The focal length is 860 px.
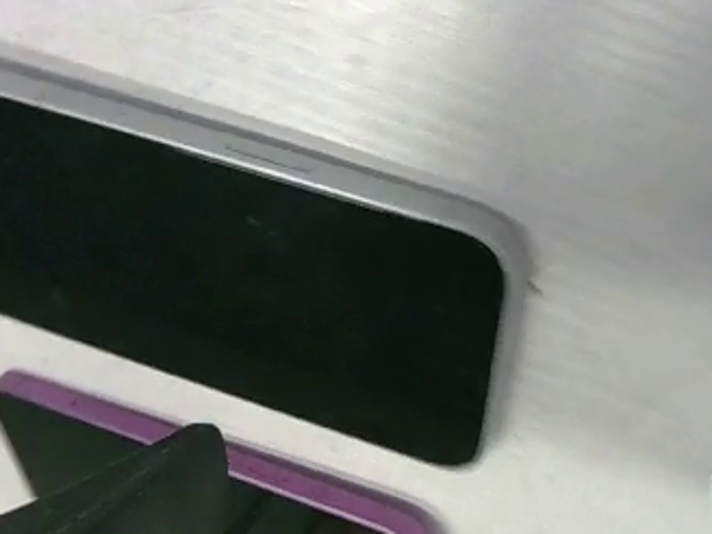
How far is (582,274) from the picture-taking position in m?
0.152

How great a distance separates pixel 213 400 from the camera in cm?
23.1

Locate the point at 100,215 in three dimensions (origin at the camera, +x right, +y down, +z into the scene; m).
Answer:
(-0.053, -0.010, 0.193)

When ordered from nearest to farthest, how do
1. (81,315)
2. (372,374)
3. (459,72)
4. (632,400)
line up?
(459,72), (632,400), (372,374), (81,315)

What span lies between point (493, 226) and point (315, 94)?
0.039 m

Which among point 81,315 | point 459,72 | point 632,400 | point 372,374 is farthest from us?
point 81,315

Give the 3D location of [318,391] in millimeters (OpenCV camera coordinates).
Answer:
(-8, 29, 198)

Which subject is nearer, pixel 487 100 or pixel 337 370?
pixel 487 100

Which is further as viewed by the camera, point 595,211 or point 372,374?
point 372,374

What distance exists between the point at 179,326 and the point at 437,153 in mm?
84

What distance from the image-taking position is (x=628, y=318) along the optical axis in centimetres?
15.3

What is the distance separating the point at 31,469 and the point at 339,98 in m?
0.194

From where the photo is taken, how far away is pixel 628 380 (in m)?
0.162

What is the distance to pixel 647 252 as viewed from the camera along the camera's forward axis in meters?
0.143

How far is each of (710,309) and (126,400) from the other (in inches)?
6.62

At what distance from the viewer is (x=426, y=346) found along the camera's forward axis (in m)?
0.173

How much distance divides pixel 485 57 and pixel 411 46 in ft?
0.042

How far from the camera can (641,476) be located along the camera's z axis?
0.576 ft

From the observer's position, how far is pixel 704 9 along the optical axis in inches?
4.56

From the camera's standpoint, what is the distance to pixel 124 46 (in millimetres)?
171

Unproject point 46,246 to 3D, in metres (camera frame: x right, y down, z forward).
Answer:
(-0.070, -0.004, 0.209)

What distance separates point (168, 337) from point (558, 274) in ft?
0.326

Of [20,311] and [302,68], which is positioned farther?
[20,311]
